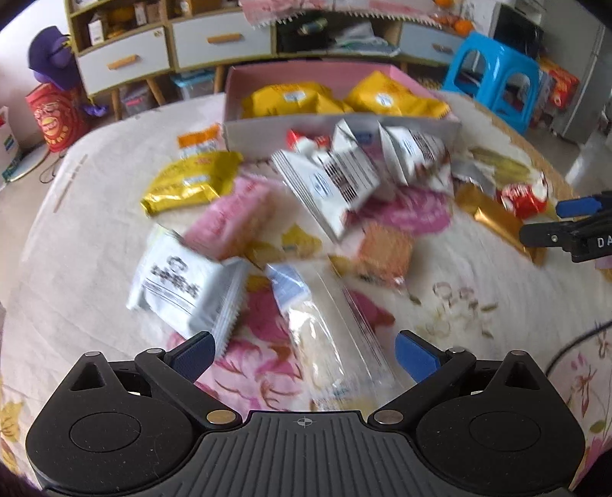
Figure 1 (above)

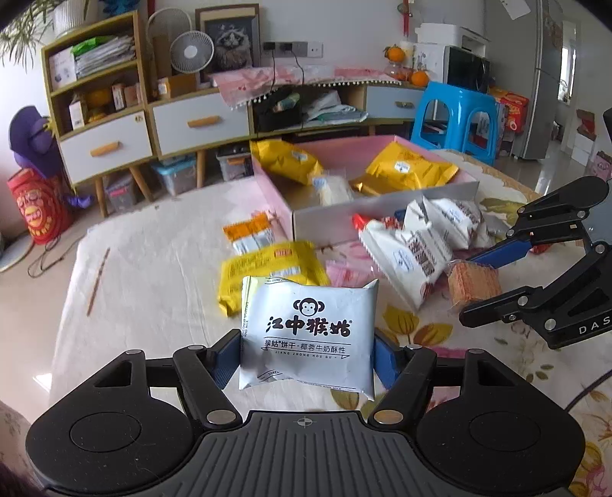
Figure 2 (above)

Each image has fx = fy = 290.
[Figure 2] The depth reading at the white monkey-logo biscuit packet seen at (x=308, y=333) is 5in.
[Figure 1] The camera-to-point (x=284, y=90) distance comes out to 11in.
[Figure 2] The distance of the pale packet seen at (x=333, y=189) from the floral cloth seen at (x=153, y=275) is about 9in.
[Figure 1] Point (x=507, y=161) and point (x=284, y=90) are 12in apart.
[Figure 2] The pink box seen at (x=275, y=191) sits 11in from the camera.
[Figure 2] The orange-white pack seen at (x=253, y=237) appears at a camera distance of 11in.
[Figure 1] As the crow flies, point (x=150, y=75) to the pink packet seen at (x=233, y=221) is 43in.
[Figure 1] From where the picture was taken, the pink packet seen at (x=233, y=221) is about 8in away.
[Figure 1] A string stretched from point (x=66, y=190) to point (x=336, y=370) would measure 14in.
